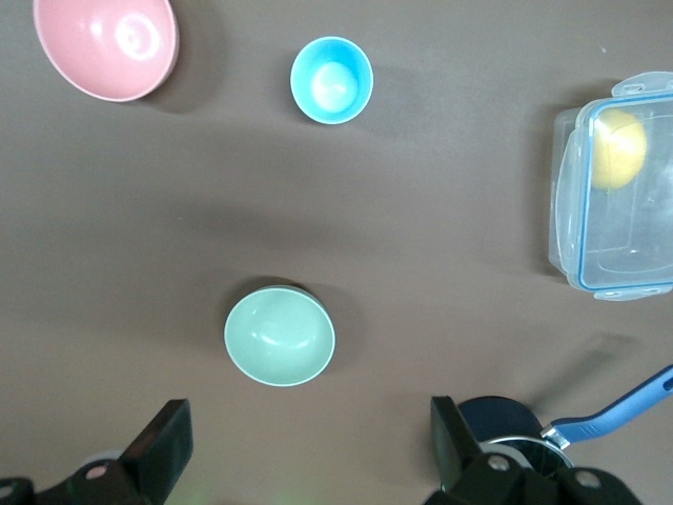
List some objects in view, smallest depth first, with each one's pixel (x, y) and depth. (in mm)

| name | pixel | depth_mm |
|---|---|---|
| yellow lemon | [619, 137] | 414 |
| pink bowl | [116, 51] | 436 |
| blue cup | [331, 78] | 445 |
| clear plastic container | [611, 226] | 468 |
| blue handled saucepan | [504, 425] | 517 |
| mint green bowl | [276, 336] | 543 |

